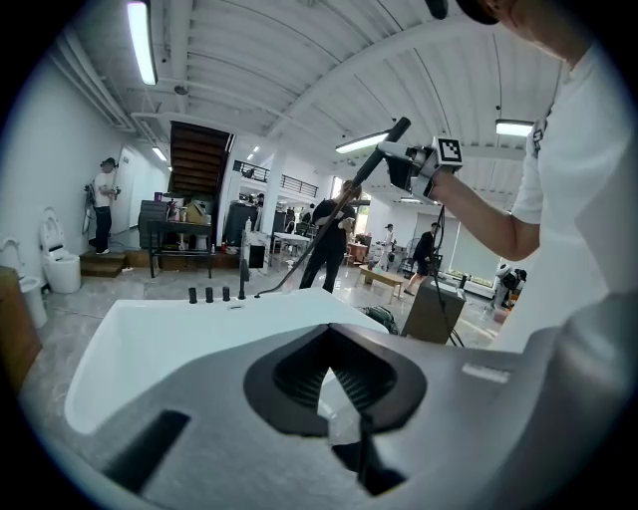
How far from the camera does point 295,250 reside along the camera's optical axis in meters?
4.248

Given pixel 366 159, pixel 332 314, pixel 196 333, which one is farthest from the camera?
pixel 366 159

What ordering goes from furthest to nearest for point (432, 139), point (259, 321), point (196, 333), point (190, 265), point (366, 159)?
point (366, 159) > point (190, 265) > point (432, 139) > point (259, 321) > point (196, 333)

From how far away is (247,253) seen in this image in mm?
2495

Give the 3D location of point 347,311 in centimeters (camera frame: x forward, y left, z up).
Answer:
(104.5, -16.8, -42.2)

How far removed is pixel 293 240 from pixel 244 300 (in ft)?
8.175

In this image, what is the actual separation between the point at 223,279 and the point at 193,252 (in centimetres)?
73.3

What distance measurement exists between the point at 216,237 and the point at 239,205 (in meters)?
0.811

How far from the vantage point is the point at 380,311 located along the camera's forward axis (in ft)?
6.057

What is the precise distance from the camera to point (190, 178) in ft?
9.842

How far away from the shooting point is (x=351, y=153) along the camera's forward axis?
121.21 inches

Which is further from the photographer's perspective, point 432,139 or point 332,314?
point 432,139

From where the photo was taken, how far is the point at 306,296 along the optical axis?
3.802 ft

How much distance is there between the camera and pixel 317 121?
2094 millimetres

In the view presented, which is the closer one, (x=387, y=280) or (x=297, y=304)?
(x=297, y=304)

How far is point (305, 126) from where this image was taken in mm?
2106

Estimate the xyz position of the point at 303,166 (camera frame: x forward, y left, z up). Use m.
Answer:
(7.374, 1.104, 4.630)

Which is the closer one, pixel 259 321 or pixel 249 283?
pixel 259 321

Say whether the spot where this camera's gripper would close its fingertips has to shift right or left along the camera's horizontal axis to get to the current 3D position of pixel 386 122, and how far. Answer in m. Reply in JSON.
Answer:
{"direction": "right", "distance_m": 0.945}

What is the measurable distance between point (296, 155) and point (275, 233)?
1937mm

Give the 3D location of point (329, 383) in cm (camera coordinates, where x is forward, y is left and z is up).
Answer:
(48.6, -2.1, -51.9)

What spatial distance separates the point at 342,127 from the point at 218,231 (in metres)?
3.063

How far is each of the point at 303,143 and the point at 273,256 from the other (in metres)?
2.772

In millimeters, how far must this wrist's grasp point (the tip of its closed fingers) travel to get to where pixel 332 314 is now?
936

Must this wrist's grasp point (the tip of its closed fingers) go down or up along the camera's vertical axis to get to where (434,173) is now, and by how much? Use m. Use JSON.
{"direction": "up", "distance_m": 0.225}

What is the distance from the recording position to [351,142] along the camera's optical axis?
2.193 metres

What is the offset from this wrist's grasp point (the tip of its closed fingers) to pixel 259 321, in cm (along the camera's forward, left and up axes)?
(65.8, 37.0, -33.0)
